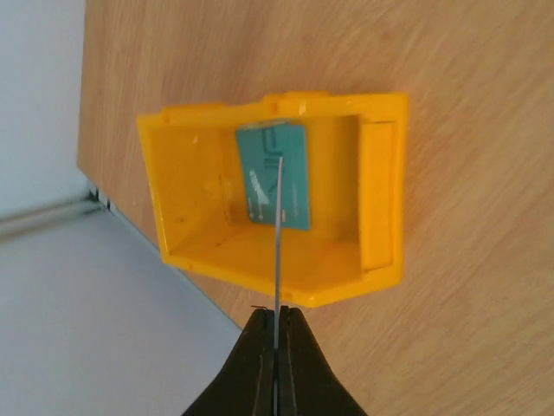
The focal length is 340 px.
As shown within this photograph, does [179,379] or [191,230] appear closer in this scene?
[191,230]

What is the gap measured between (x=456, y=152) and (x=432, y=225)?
0.165ft

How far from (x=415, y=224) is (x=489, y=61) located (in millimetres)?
106

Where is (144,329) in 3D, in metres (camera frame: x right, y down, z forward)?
(-0.157, 0.150, 0.407)

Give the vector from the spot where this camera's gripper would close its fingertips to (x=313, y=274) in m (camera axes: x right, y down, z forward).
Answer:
(0.025, 0.011, 0.128)

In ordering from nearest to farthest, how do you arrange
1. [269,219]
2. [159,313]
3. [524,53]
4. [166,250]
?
[524,53] → [166,250] → [269,219] → [159,313]

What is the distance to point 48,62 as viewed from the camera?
0.378 m

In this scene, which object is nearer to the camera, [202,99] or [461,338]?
[461,338]

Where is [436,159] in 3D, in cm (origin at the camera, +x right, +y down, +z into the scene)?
(10.3, -2.9, 21.3)

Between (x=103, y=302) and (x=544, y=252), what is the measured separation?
43.8 cm

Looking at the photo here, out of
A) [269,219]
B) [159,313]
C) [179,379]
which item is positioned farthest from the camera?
[159,313]

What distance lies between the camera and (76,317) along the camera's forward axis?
1.274ft

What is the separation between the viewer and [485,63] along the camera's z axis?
0.609ft

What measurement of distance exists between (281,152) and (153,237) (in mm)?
234

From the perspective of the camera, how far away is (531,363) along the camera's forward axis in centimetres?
21.5

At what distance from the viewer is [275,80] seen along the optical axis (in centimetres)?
26.3

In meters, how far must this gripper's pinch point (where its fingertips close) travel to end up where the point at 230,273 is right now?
0.148

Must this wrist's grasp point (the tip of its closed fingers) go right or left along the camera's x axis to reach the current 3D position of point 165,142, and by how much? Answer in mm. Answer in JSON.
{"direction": "left", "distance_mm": 84}

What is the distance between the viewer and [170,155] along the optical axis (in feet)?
0.868

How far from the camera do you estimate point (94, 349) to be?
0.369 meters

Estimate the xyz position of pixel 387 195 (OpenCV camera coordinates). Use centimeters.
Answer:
(6.8, -0.6, 20.2)

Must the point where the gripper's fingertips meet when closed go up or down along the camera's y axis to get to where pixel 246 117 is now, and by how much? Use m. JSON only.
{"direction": "up", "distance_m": 0.084}

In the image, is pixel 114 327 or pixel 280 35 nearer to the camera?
pixel 280 35

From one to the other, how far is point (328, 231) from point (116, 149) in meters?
0.292

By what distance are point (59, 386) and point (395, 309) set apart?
1.075ft

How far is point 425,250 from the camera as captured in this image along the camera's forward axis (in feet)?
0.768

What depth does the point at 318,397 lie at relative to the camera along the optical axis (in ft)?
0.173
